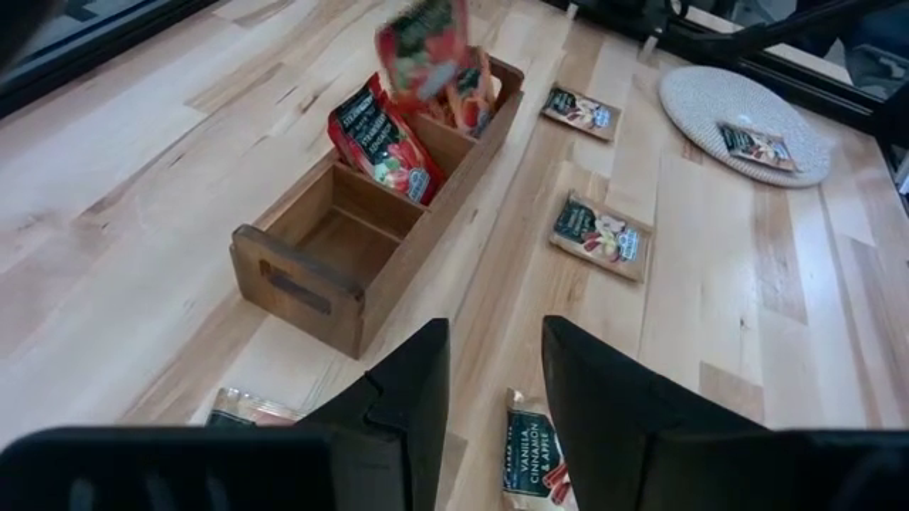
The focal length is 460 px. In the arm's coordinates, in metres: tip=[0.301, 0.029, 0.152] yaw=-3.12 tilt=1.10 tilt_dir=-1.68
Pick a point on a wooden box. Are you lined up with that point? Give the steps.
Wooden box: pixel (338, 232)
Going straight down, the gripper lands at: (401, 507)
Error right in the image ≈ -0.057 m
Error up in the image ≈ 0.154 m
Image right, in the arm's axes = (cos(yaw), sin(yaw)) = (cos(-3.12), sin(-3.12)) = (-1.000, -0.022)
Image up, in the arm's axes = (-sin(yaw), cos(yaw)) = (0.022, -1.000)
Move = error right * image right + error up * image up = -0.057 * (-1.000, -0.022) + 0.154 * (0.022, -1.000) = (0.060, -0.153) m
Target = tip + move = (0.301, 0.029) + (0.060, -0.153) = (0.361, -0.124) m
Length of the move = sqrt(0.060^2 + (-0.153)^2) = 0.164 m
Lined up (within 0.02 m)? 0.164 >= 0.02, so no
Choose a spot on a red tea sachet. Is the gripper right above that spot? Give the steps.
Red tea sachet: pixel (371, 134)
Going straight down, the gripper lands at: (401, 507)
Error right in the image ≈ -0.046 m
Error up in the image ≈ 0.193 m
Image right, in the arm's axes = (cos(yaw), sin(yaw)) = (cos(-3.12), sin(-3.12)) = (-1.000, -0.022)
Image up, in the arm's axes = (-sin(yaw), cos(yaw)) = (0.022, -1.000)
Move = error right * image right + error up * image up = -0.046 * (-1.000, -0.022) + 0.193 * (0.022, -1.000) = (0.050, -0.192) m
Target = tip + move = (0.301, 0.029) + (0.050, -0.192) = (0.351, -0.163) m
Length of the move = sqrt(0.050^2 + (-0.192)^2) = 0.198 m
Lined up (within 0.02 m)? 0.198 >= 0.02, so no
